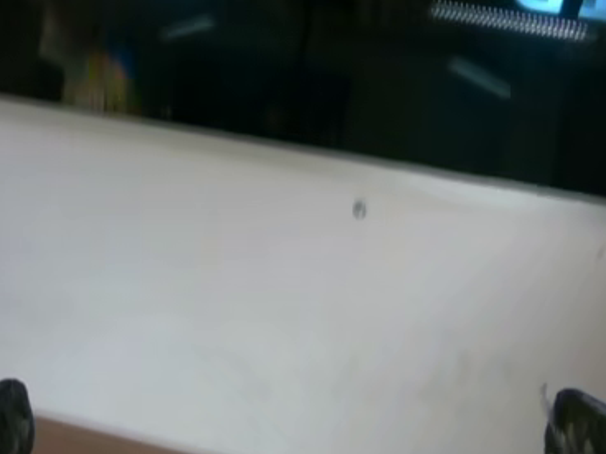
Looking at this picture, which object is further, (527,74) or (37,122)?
(37,122)

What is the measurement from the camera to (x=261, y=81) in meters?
0.62

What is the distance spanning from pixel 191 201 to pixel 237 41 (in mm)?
198

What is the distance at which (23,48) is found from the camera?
64.6 centimetres

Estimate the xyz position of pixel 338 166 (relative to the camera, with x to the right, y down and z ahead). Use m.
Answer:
(0.041, -0.071, 0.632)

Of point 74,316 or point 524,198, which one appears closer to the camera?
point 524,198

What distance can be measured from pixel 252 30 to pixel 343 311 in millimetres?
348

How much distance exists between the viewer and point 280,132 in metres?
0.63

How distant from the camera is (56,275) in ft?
2.19

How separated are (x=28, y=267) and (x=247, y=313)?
0.940 ft

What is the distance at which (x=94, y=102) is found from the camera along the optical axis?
0.64 m

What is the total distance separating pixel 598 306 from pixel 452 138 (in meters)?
0.25

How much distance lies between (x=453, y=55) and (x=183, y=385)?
0.51m

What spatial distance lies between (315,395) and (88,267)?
321mm

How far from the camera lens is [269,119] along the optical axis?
62.6cm

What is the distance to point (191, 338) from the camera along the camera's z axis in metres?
0.65

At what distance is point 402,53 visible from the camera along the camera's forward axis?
607 millimetres

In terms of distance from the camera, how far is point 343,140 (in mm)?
621

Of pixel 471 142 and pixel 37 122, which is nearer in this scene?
pixel 471 142

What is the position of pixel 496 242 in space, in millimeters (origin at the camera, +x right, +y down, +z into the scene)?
(223, 18, 619)

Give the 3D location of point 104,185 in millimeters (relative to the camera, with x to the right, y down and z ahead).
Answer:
(-246, -52, 658)
